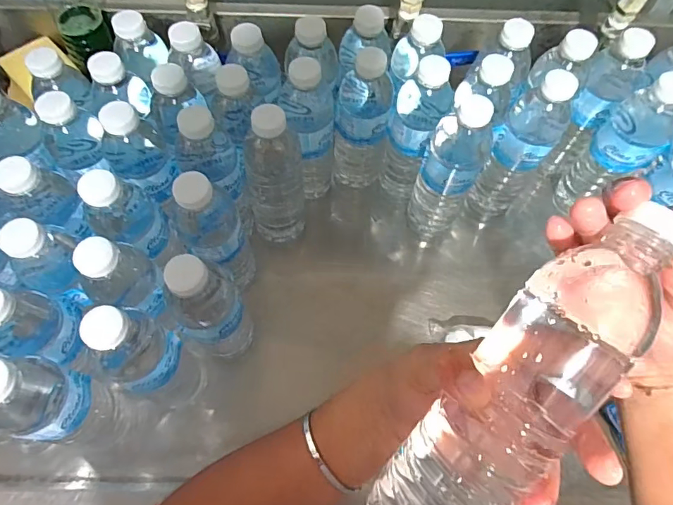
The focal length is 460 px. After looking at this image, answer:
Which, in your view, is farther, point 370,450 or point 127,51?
point 127,51

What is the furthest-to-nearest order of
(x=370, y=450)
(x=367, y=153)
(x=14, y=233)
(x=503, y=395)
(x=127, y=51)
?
(x=367, y=153) > (x=127, y=51) > (x=14, y=233) > (x=370, y=450) > (x=503, y=395)

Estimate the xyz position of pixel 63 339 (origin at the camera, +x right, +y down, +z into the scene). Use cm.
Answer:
(-24.0, 7.6, 39.5)

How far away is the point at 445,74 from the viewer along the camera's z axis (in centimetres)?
44.7

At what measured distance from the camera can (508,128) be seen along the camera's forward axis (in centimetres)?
49.6

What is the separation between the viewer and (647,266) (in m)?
0.213

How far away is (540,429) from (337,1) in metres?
0.677

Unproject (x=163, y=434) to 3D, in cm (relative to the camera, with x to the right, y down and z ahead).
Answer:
(-18.9, 19.9, 49.4)

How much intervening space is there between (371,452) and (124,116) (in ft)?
1.146

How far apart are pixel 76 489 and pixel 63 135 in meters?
0.358

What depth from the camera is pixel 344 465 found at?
29.7 centimetres

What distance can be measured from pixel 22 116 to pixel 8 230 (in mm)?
164

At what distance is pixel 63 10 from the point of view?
569mm

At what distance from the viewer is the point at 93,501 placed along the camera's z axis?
17.99 inches

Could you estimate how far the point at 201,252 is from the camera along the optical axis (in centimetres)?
43.1

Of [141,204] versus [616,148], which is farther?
[616,148]

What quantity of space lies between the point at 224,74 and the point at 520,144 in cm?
31.9

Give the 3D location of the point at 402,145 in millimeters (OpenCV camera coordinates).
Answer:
(75, -121, 518)

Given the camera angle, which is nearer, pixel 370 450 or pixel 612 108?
pixel 370 450

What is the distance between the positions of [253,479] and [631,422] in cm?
24.5

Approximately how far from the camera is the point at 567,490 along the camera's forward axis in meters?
0.474

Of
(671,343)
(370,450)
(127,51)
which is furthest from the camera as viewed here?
(127,51)

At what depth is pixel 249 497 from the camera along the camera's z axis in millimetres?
297
